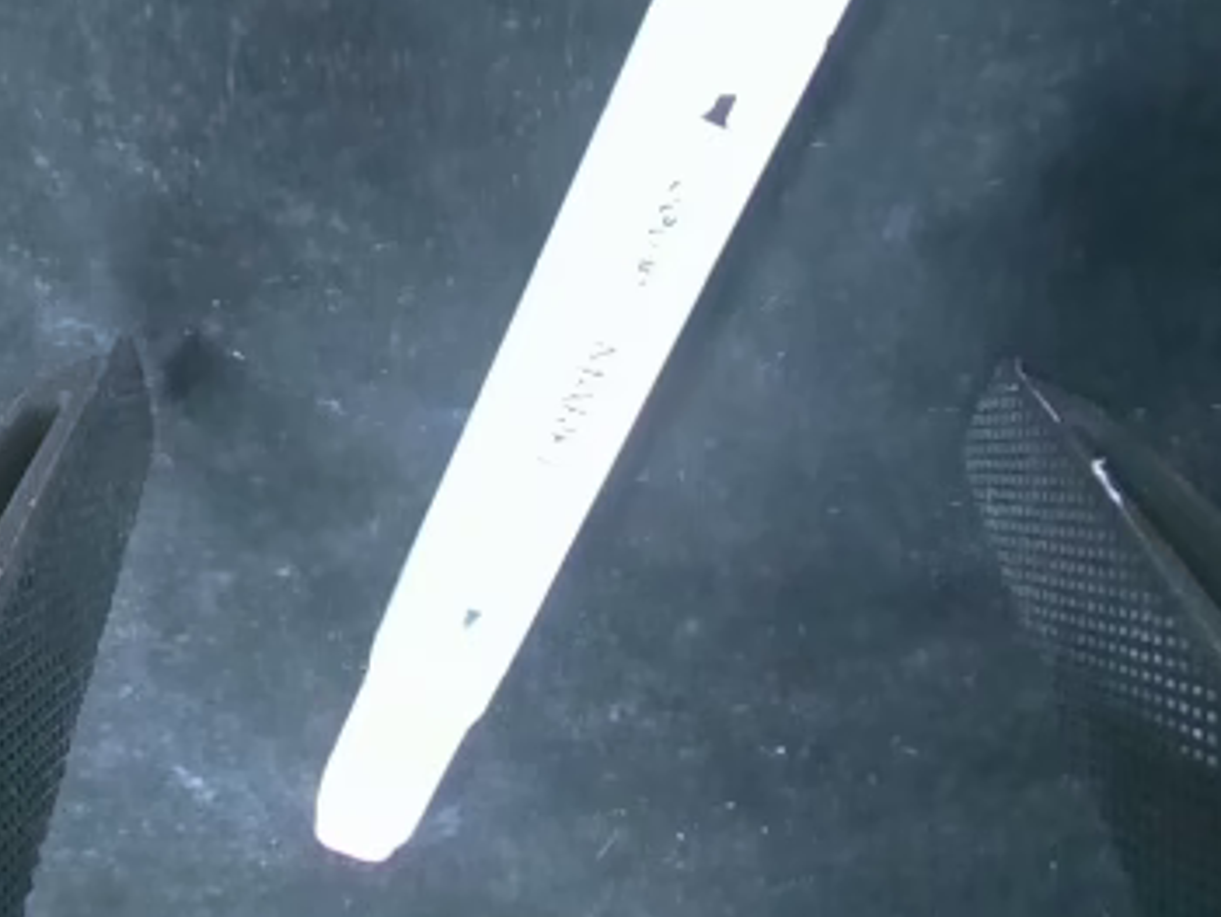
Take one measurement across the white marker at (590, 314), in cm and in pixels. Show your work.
Real size ~ 1.6 cm
Endpoints: (527, 286), (667, 349)
Size in the image = sqrt((667 - 527)**2 + (349 - 286)**2) = 154 px
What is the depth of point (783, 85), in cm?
10.2
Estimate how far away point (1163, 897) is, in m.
0.091
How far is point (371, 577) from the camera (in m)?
0.145
